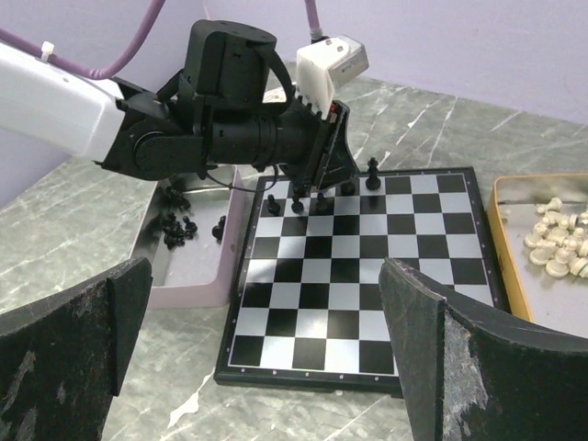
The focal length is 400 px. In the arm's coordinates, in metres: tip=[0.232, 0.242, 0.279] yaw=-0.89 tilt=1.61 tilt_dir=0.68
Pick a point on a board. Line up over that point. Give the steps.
Board: at (342, 276)
Spot straight below the gripper: below the picture
Error right in the picture: about 0.028 m
Error up in the picture: about 0.160 m
Picture right, in the arm's axes = (cos(yaw), sin(yaw)) = (cos(-0.89), sin(-0.89)) = (0.629, -0.777)
Picture up, in the arm's axes = (-sin(yaw), cos(yaw)) = (0.777, 0.629)
Move = error right * picture right + error up * picture up = 0.028 * (0.629, -0.777) + 0.160 * (0.777, 0.629) = (0.142, 0.079) m
New position = tip + move = (0.232, 0.242) + (0.142, 0.079) = (0.374, 0.321) m
Length of the move = sqrt(0.142^2 + 0.079^2) = 0.162 m
Lined up before the move (within 0.02 m)? 0.162 >= 0.02, so no
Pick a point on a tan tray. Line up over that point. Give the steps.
Tan tray: at (567, 307)
Spot straight below the gripper: below the picture
Error right in the picture: about 0.239 m
Error up in the picture: about 0.110 m
Picture right, in the arm's axes = (cos(yaw), sin(yaw)) = (cos(-0.89), sin(-0.89)) = (0.629, -0.777)
Picture up, in the arm's axes = (-sin(yaw), cos(yaw)) = (0.777, 0.629)
Move = error right * picture right + error up * picture up = 0.239 * (0.629, -0.777) + 0.110 * (0.777, 0.629) = (0.236, -0.117) m
New position = tip + move = (0.232, 0.242) + (0.236, -0.117) = (0.468, 0.125) m
Length of the move = sqrt(0.236^2 + (-0.117)^2) = 0.263 m
Lined up before the move (within 0.02 m)? 0.263 >= 0.02, so no
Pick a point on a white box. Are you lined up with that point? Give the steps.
White box: at (194, 263)
Spot straight below the gripper: below the picture
Error right in the picture: about -0.155 m
Error up in the picture: about 0.212 m
Picture right, in the arm's axes = (cos(yaw), sin(yaw)) = (cos(-0.89), sin(-0.89)) = (0.629, -0.777)
Picture up, in the arm's axes = (-sin(yaw), cos(yaw)) = (0.777, 0.629)
Move = error right * picture right + error up * picture up = -0.155 * (0.629, -0.777) + 0.212 * (0.777, 0.629) = (0.067, 0.254) m
New position = tip + move = (0.232, 0.242) + (0.067, 0.254) = (0.299, 0.496) m
Length of the move = sqrt(0.067^2 + 0.254^2) = 0.263 m
Lined up (within 0.02 m)? 0.263 >= 0.02, so no
